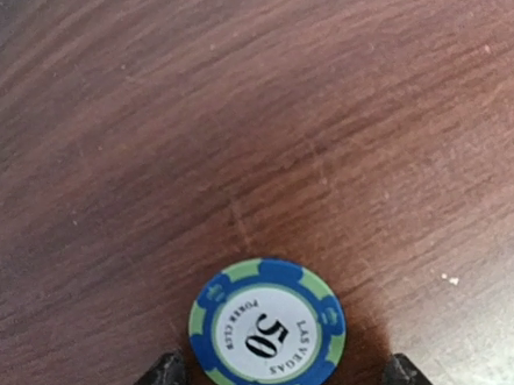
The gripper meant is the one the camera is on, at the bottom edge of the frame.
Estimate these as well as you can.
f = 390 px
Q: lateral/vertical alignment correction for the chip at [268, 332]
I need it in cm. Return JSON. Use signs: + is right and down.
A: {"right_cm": -0.4, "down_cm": -1.1}
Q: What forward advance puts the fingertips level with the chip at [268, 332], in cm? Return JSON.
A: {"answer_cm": 0.5}
